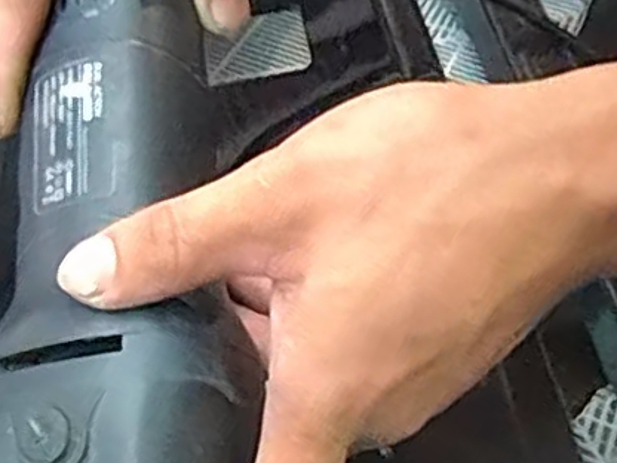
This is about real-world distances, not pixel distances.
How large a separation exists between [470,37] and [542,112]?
62.7 cm

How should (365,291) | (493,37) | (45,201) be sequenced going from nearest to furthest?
(365,291)
(45,201)
(493,37)

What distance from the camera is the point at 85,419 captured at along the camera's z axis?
0.689ft

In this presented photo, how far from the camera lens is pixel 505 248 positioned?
0.677ft

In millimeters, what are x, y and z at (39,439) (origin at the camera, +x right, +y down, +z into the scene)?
(-68, 53, 208)

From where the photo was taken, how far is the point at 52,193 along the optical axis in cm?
24.8

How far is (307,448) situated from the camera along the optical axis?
0.682 ft

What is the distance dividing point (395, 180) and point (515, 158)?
27mm

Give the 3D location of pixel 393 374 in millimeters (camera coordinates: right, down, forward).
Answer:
(20, 34, 207)

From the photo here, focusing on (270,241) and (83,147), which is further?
(83,147)

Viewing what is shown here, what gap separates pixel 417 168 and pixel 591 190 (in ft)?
0.127

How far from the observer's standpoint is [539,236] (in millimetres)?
208

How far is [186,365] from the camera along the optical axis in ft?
0.715

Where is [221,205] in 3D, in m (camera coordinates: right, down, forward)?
(-0.021, -0.006, 0.208)

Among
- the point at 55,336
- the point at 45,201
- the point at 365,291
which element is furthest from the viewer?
the point at 45,201

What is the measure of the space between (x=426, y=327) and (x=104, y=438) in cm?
8.3

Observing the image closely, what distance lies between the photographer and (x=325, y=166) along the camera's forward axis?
207 mm

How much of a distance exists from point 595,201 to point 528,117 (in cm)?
2.4

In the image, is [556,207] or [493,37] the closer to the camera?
[556,207]

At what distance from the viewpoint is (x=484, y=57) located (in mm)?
819

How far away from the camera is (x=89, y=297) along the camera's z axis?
0.215 meters

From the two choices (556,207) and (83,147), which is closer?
(556,207)

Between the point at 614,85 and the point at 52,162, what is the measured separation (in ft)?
0.488
